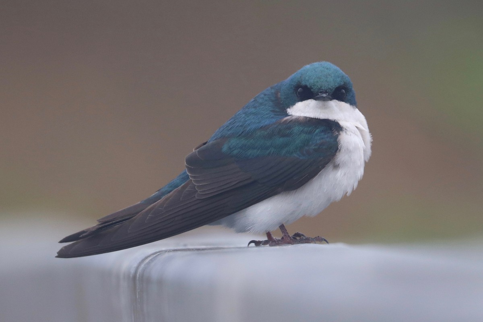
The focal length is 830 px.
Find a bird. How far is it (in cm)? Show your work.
Pixel: (254, 170)
Edge pixels: (58, 256), (360, 112)
Size in pixels = sqrt((360 - 58)^2 + (256 - 112)^2) = 335 px
Actual size: about 12.3 cm
Depth = focal length * actual size / size in pixels = 830 * 12.3 / 335 = 30.5 cm
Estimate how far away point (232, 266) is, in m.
0.223
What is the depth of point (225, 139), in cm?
31.1
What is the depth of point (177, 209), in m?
0.285
